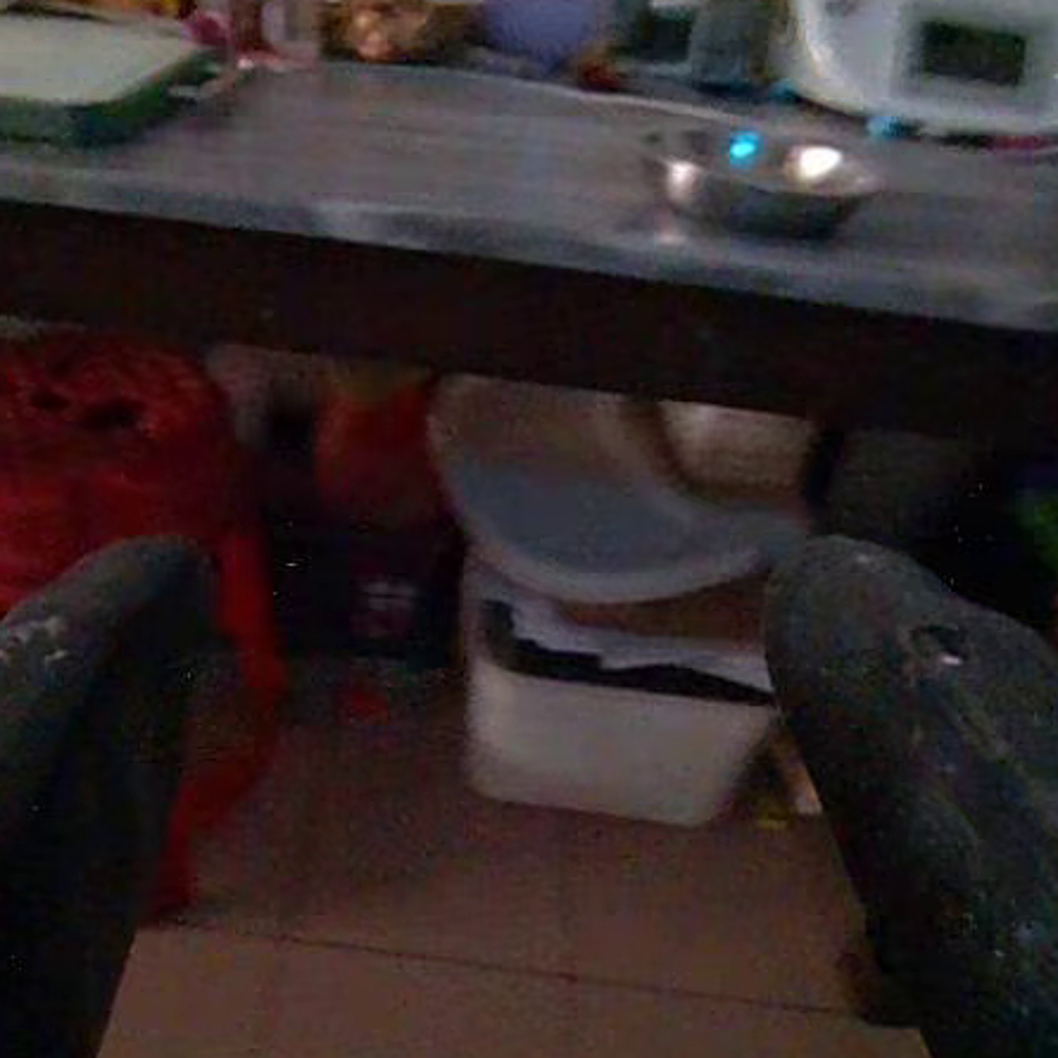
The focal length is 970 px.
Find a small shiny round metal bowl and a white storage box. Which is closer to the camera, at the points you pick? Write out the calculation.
Small shiny round metal bowl: pixel (809, 191), depth ≈ 47.2 cm
White storage box: pixel (650, 754), depth ≈ 99.9 cm
Depths: 47.2 < 99.9
Answer: small shiny round metal bowl
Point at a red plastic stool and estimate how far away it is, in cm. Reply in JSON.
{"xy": [5, 457], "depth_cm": 70.1}
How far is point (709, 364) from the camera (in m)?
0.497
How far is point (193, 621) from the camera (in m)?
0.094
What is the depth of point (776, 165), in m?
0.548
